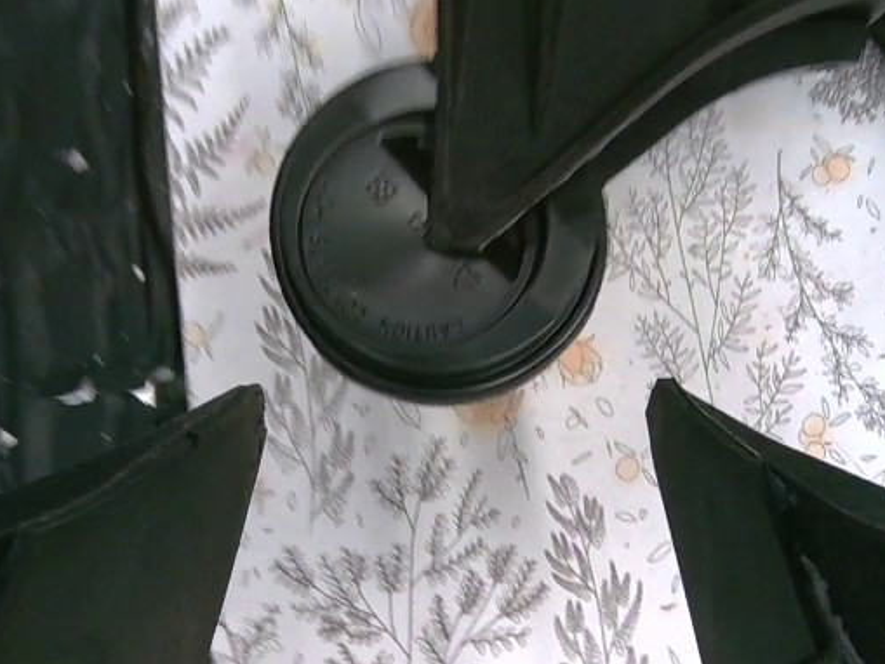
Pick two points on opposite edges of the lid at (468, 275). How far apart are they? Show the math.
Real span ≈ 8.5 cm
Endpoints: (287, 154), (571, 343)
Apparent span = √((571 - 287)² + (343 - 154)²) = 341 px
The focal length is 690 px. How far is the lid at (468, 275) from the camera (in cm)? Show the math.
Distance = focal length · real span / apparent span = 690 · 8.5 / 341 = 17.2 cm
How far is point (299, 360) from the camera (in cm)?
26.8
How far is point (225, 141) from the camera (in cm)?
27.2
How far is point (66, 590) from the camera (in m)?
0.075
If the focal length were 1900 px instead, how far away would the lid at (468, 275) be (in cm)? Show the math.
Distance = focal length · real span / apparent span = 1900 · 8.5 / 341 = 47.4 cm
